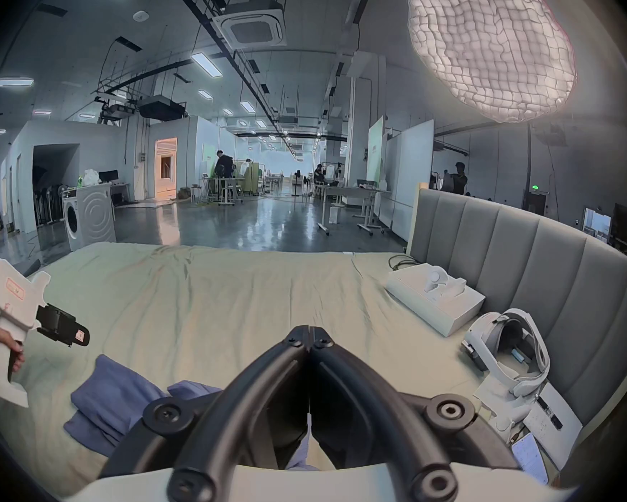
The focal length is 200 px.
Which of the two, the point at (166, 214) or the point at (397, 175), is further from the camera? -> the point at (166, 214)
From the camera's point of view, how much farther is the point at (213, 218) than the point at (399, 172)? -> 0.58 metres
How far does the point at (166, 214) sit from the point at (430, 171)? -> 5.27 metres
